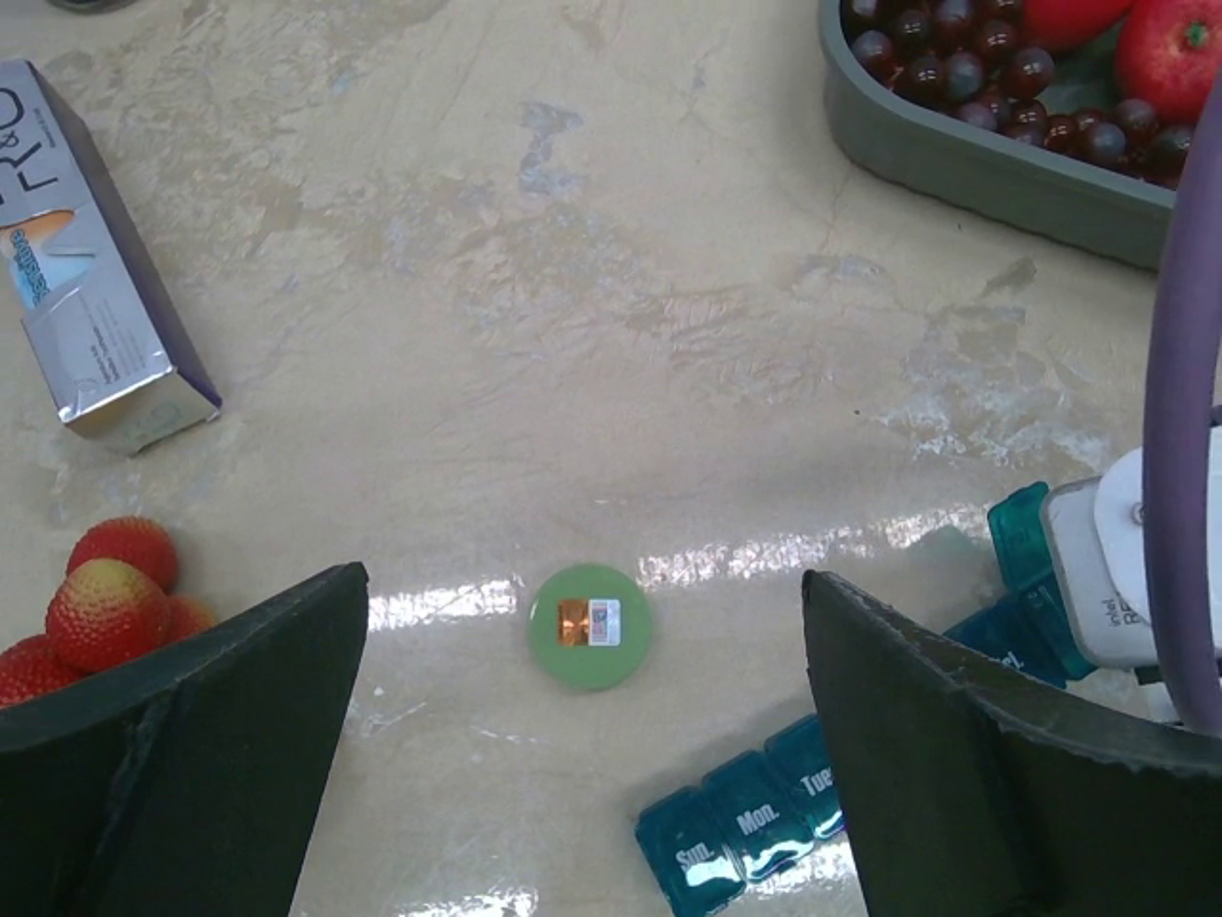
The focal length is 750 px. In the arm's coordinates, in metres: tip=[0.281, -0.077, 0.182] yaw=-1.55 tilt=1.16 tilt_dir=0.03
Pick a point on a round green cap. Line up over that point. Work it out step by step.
Round green cap: at (592, 623)
Where the gripper would land: (608, 646)
Error right in the image ≈ -0.006 m
Error up in the image ≈ 0.008 m
Image right, in the arm's axes = (cos(yaw), sin(yaw)) = (cos(-1.55), sin(-1.55)) = (0.021, -1.000)
Image up, in the arm's axes = (-sin(yaw), cos(yaw)) = (1.000, 0.021)
Move = error right × image right + error up × image up = -0.006 × (0.021, -1.000) + 0.008 × (1.000, 0.021) = (0.008, 0.006) m
New position = tip + move = (0.281, -0.077) + (0.008, 0.006) = (0.289, -0.071) m
Distance to move = √(0.008² + 0.006²) = 0.010 m
Already lined up (within 0.02 m)? 0.010 < 0.02, so yes
